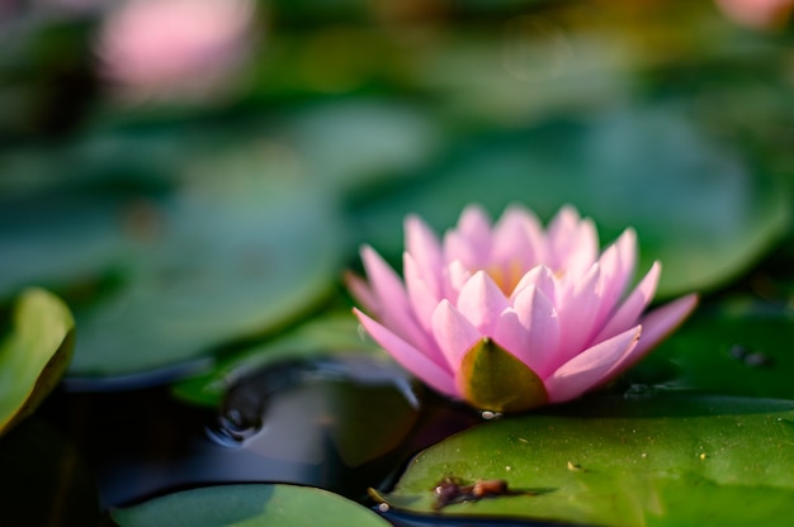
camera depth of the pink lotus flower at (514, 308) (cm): 35
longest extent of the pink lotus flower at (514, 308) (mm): 106
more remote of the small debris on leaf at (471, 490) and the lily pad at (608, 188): lily pad
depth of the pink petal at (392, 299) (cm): 39
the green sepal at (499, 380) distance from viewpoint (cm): 36
